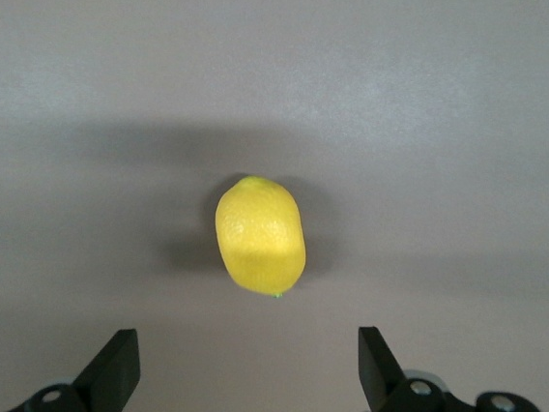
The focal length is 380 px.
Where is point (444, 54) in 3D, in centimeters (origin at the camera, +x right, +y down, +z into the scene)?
(12.2, -10.9, 26.5)

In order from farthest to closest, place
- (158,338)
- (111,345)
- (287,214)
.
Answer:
(158,338), (287,214), (111,345)

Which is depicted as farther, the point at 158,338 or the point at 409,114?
the point at 158,338

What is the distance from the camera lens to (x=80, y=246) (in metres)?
0.31

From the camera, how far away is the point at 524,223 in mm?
290

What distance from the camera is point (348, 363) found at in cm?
32.2

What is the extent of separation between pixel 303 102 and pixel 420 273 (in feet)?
0.54

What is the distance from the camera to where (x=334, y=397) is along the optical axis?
1.083 feet

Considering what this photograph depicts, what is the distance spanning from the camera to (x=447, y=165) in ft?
0.93

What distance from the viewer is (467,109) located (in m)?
0.27

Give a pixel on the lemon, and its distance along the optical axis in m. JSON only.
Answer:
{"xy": [260, 235], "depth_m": 0.246}

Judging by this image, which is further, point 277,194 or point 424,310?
point 424,310

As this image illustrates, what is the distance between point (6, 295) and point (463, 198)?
38.9 centimetres

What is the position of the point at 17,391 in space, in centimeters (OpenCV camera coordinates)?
(-23.5, 16.9, 34.3)

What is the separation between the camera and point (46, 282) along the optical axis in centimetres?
31.8

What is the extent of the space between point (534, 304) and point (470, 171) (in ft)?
0.41

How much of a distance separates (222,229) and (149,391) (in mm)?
189

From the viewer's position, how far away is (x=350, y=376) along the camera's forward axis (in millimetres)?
325
